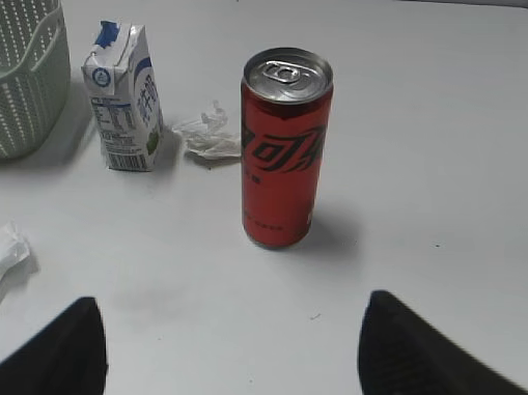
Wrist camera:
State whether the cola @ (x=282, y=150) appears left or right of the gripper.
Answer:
Right
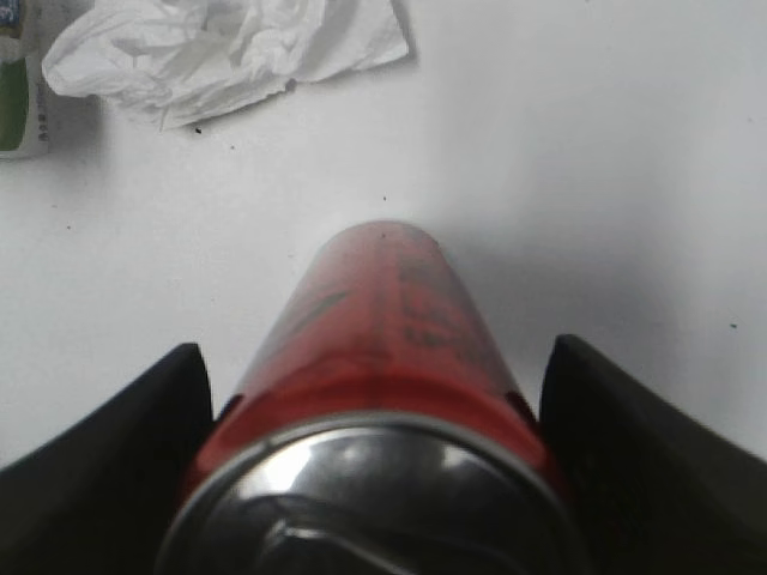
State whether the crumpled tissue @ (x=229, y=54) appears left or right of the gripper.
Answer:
Left
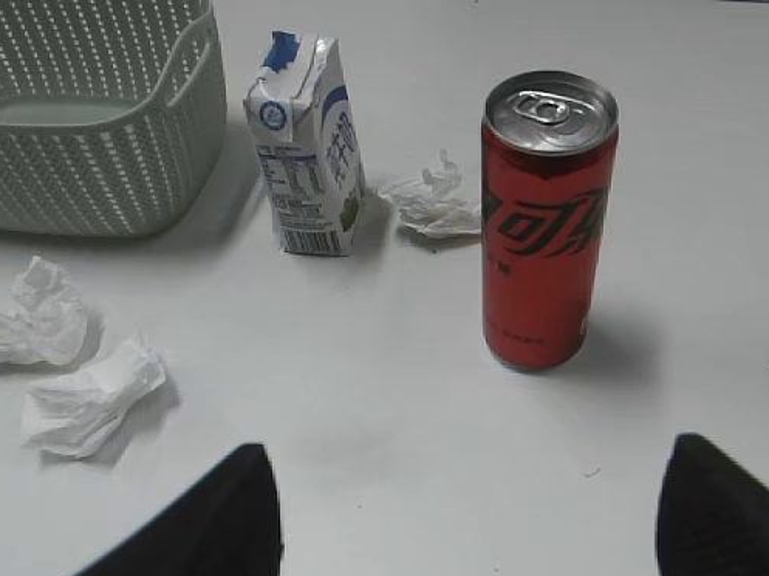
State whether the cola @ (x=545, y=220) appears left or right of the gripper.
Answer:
Right
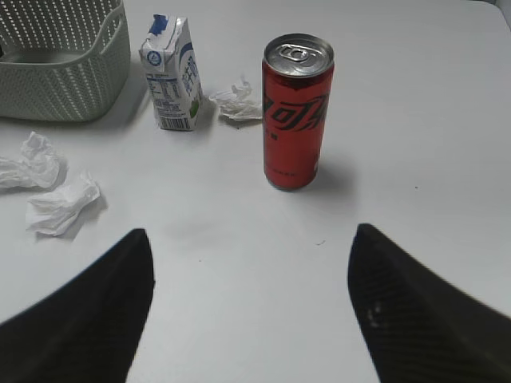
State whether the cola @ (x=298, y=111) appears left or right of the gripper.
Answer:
Right
